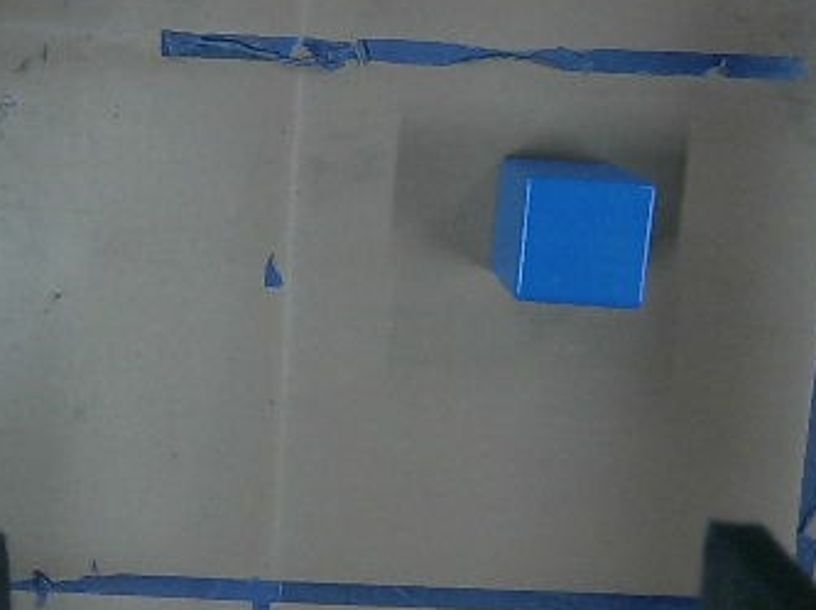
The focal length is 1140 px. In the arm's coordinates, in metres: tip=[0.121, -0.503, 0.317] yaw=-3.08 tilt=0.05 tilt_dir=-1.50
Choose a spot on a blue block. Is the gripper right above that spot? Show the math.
Blue block: at (572, 224)
Spot straight below the gripper: (296, 231)
Gap right in the picture ~ 0.103 m
Gap up in the picture ~ 0.008 m
Picture right, in the arm's axes = (cos(yaw), sin(yaw)) = (cos(-3.08), sin(-3.08)) = (-0.998, -0.062)
Picture up, in the arm's axes = (-sin(yaw), cos(yaw)) = (0.062, -0.998)
Move = gap right * picture right + gap up * picture up = 0.103 * (-0.998, -0.062) + 0.008 * (0.062, -0.998) = (-0.102, -0.014) m
New position = tip + move = (0.121, -0.503) + (-0.102, -0.014) = (0.019, -0.517) m
Length of the move = sqrt((-0.102)**2 + (-0.014)**2) = 0.103 m
Lined up (within 0.02 m)? 0.103 >= 0.02, so no
